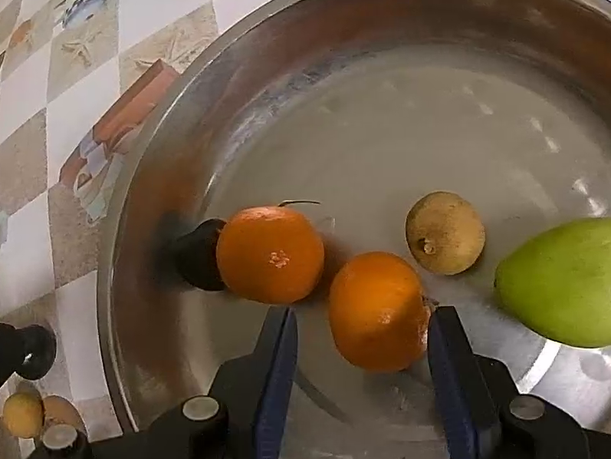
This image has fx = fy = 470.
Operator: If this photo is mirrored horizontally, which side of the orange at (375, 311) will the large green fruit at (588, 283) be on, right or left?
Robot: left
Operator: If you trim the photo inward from its left edge, which gets cut off first, the large green fruit at (588, 283) or the orange at (375, 311)?
Robot: the orange
Operator: If I pad the canvas so the small brown fruit at (443, 224) ends up centred, which side needs no padding, right or left?
Robot: left
Operator: Which of the small brown fruit at (443, 224) or the orange at (375, 311) sits with a smaller gap to the image's upper border?
Robot: the small brown fruit
Operator: If you stood in front of the camera looking at it, would the small brown fruit at (443, 224) be on your right?
Robot: no
